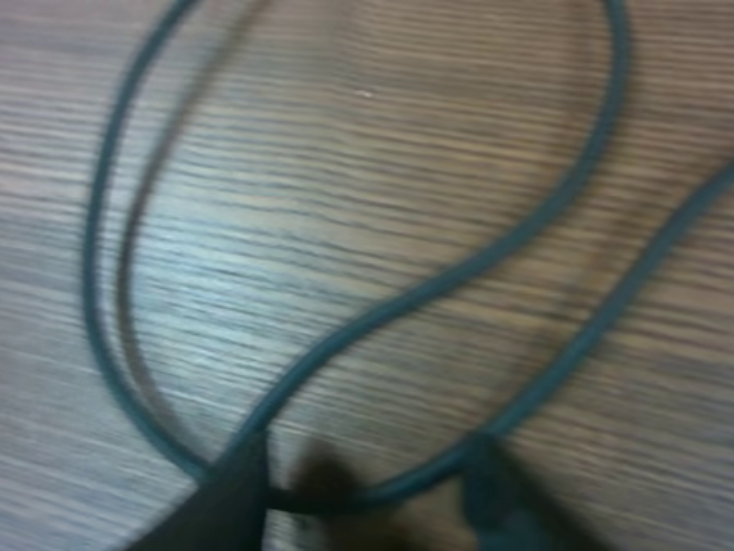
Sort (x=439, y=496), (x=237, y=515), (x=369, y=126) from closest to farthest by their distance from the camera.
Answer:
(x=237, y=515) < (x=439, y=496) < (x=369, y=126)

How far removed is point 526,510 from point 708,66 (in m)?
0.111

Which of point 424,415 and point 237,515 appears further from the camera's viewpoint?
point 424,415

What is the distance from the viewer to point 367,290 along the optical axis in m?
0.113

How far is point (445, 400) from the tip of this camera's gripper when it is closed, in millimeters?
20

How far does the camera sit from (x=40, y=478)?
11.4 centimetres

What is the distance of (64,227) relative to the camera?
0.131m

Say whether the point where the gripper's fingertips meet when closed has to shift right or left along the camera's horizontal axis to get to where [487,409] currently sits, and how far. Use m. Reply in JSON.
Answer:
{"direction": "right", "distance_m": 0.024}

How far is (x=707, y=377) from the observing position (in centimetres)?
9.7

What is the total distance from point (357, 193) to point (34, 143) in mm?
95

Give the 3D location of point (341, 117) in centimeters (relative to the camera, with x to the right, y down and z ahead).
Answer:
(-0.6, -4.0, 12.6)

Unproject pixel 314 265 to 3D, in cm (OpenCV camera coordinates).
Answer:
(-1.2, -0.2, 11.6)

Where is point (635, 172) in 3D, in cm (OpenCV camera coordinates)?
(6.0, -2.3, 11.0)

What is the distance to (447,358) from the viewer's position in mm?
106

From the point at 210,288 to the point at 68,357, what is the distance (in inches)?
1.53

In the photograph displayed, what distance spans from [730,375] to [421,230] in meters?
0.069

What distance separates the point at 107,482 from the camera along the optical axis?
111 mm

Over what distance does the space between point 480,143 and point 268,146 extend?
0.053 meters

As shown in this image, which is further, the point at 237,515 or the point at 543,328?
the point at 543,328

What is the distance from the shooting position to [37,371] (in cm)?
12.1

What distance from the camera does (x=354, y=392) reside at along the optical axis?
108mm

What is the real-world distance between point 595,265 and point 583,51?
2.14 inches

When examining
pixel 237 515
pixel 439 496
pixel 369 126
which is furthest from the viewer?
pixel 369 126

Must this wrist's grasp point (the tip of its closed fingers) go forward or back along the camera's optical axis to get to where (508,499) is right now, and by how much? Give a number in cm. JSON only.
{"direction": "back", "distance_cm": 2.9}

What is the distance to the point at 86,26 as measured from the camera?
0.148 metres

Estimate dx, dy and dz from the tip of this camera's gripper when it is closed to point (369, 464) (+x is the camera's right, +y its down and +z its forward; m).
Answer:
(-0.001, 0.005, 0.008)
